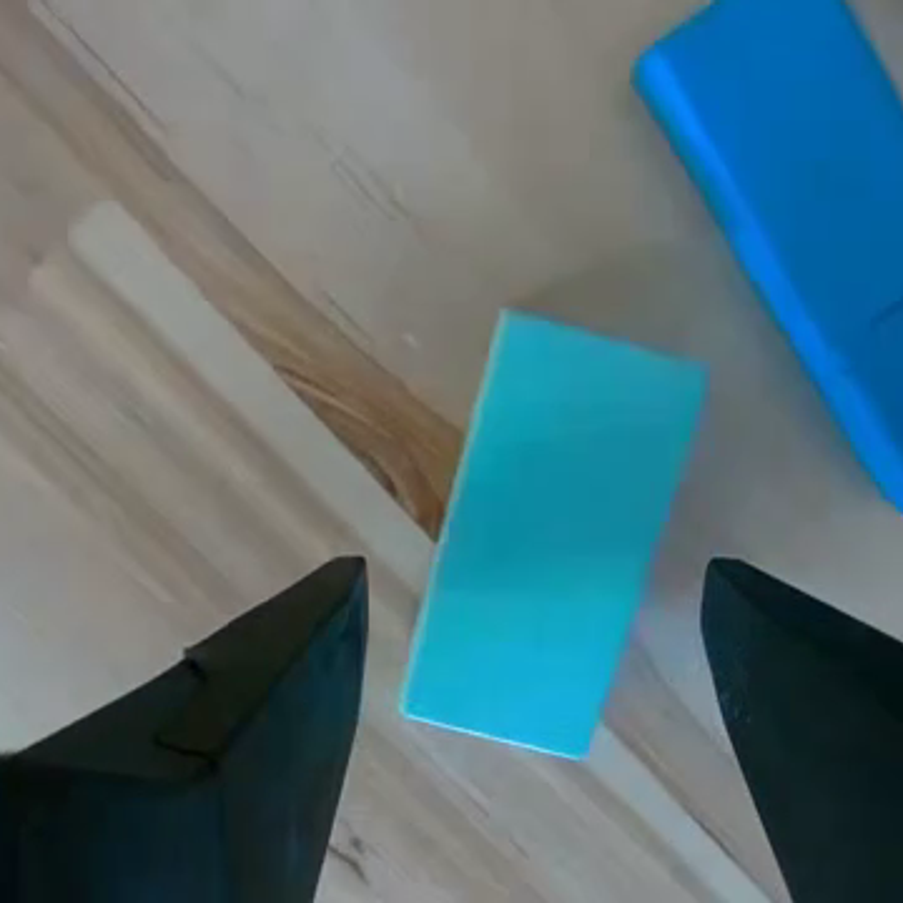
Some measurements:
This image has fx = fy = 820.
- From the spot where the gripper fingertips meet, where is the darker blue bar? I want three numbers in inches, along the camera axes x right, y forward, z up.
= (1.5, -0.2, 1.8)
